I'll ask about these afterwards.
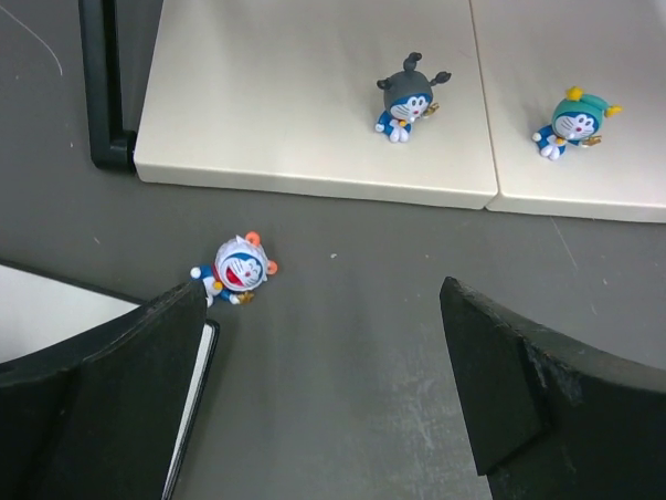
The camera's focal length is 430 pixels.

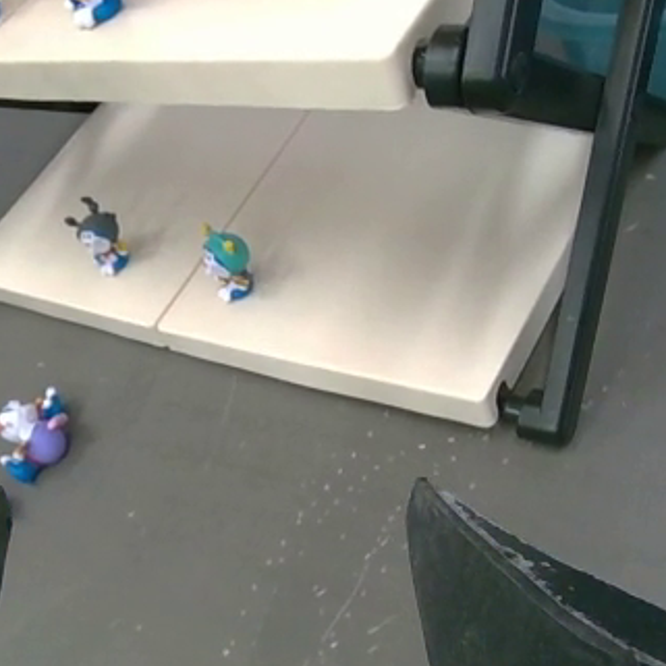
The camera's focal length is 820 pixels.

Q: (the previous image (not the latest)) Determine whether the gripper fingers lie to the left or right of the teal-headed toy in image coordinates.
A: left
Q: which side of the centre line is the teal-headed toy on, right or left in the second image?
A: left
